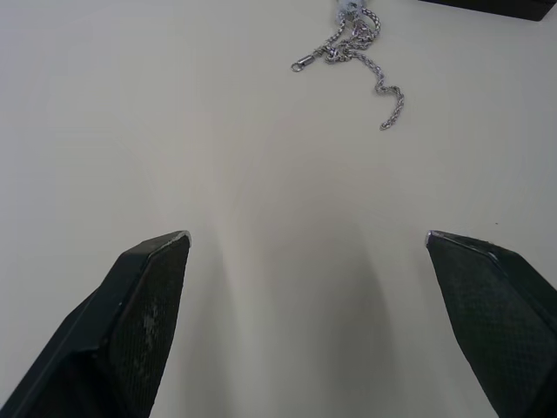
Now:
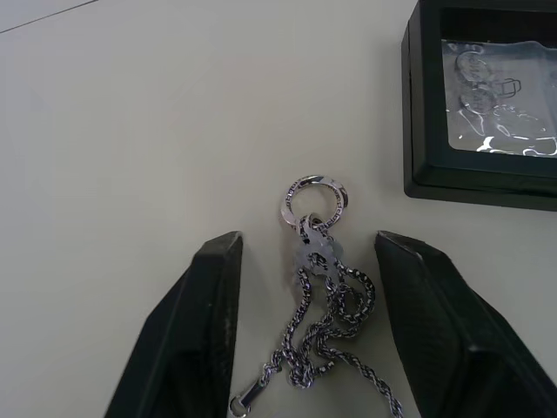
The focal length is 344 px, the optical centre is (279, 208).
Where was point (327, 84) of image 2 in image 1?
out of view
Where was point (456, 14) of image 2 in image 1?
out of view
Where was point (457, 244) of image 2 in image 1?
[427, 23]
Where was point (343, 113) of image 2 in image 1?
out of view
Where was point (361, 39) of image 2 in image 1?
out of view
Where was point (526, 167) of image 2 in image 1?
out of view
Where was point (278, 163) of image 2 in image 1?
out of view
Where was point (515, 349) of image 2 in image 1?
on the gripper
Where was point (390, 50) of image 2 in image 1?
out of view
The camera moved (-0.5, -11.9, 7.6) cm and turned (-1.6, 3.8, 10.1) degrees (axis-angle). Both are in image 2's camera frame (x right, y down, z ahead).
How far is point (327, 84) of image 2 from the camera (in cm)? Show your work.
In image 1: out of view, so can't triangulate
Estimated depth ≈ 12.0 cm
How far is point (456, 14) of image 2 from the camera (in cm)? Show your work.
In image 1: out of view, so can't triangulate
Estimated depth ≈ 10.6 cm
